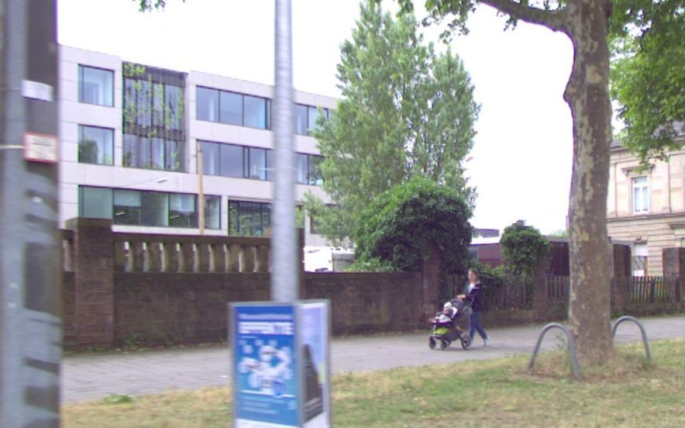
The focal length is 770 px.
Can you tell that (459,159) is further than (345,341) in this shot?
Yes

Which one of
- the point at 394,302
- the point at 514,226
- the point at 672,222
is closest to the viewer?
the point at 394,302

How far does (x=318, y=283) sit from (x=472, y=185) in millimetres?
20965

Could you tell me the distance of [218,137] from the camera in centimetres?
5626

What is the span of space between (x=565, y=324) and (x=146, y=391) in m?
5.45

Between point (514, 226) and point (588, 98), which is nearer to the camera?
point (588, 98)

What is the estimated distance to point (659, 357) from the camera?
12316 mm

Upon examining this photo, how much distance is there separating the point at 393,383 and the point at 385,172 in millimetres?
26830

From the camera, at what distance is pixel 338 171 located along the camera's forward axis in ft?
121

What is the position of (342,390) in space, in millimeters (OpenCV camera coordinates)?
(10, 2108, 9469)

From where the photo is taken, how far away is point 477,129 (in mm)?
39097

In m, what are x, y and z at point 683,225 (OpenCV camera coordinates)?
(20.06, 0.64, 44.62)

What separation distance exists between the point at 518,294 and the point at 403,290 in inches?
195

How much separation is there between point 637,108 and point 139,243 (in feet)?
53.4

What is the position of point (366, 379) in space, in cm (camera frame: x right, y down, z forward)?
(33, 221, 1056)

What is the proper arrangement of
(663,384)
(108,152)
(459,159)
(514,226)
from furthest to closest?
1. (108,152)
2. (459,159)
3. (514,226)
4. (663,384)

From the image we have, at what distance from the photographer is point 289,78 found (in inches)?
200

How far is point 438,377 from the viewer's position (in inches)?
403

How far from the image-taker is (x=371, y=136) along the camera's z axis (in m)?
36.6

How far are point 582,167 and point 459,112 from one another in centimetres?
2678

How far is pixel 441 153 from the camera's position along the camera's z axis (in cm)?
3638

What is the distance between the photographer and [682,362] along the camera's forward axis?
37.7 ft
